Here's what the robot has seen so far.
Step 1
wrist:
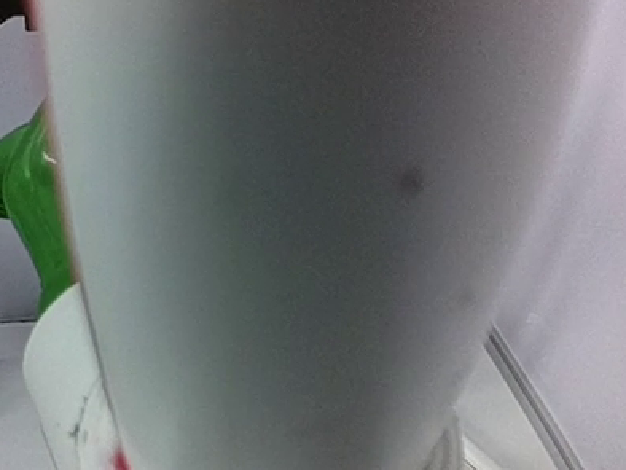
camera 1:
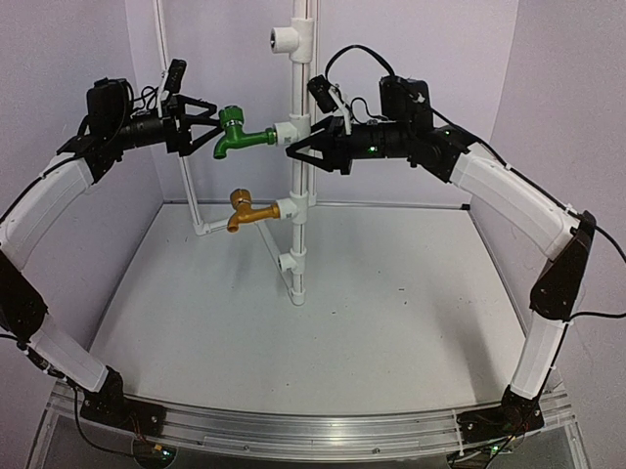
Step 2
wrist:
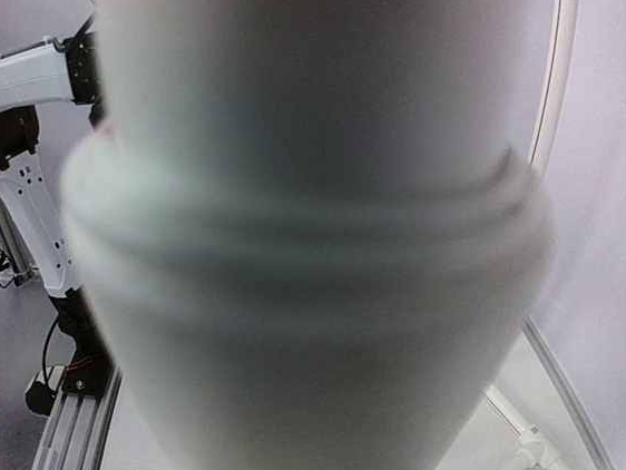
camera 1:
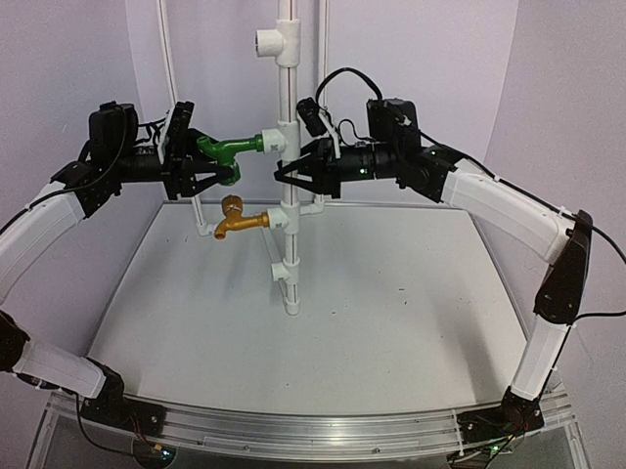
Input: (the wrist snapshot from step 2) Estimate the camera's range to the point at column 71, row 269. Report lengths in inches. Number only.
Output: 17.4
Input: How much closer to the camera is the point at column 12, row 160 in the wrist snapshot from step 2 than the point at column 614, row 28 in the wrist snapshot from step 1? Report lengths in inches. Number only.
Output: 7.1
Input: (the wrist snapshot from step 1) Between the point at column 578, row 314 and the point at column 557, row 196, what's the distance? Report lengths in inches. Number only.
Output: 5.9
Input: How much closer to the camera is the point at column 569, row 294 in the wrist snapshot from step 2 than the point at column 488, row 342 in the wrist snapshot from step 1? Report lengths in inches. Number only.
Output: 7.4
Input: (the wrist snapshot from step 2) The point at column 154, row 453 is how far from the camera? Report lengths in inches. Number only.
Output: 16.5
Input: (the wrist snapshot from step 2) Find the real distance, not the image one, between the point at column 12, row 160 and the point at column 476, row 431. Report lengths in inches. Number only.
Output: 27.7
